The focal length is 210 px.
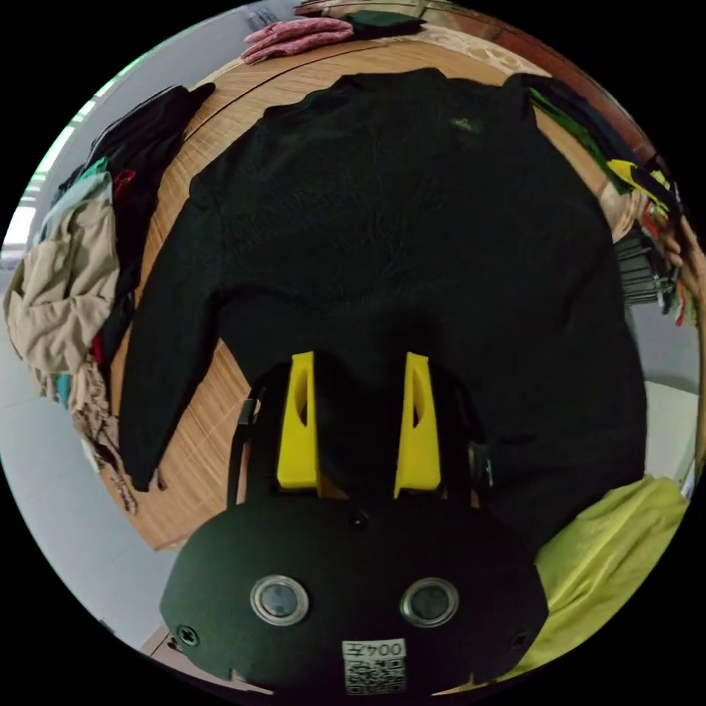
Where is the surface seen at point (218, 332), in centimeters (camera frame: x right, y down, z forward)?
(-18.4, -3.4, 24.4)

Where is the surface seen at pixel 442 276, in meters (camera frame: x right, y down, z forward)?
(0.095, -0.088, 0.202)

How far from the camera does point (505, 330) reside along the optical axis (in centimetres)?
20.1

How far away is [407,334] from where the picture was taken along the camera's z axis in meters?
0.213

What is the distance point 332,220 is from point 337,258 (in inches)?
1.98

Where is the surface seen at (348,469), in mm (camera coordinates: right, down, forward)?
(-7, 138, 235)

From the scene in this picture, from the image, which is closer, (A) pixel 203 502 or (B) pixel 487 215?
(B) pixel 487 215

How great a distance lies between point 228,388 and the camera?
253 millimetres

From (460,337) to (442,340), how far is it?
2.1cm

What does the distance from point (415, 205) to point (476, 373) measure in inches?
8.06

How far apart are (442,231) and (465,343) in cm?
12.9

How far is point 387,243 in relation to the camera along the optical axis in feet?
0.671

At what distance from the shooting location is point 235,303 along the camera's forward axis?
0.230m

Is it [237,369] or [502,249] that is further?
[237,369]

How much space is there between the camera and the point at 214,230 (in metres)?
0.224

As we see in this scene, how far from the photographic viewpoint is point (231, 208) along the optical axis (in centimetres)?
21.9

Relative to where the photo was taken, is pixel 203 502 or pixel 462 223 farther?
pixel 203 502

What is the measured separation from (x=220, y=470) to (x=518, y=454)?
1.491 ft

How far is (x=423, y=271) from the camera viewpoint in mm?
204

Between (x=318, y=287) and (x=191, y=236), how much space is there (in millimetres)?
247

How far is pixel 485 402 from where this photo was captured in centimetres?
21.4
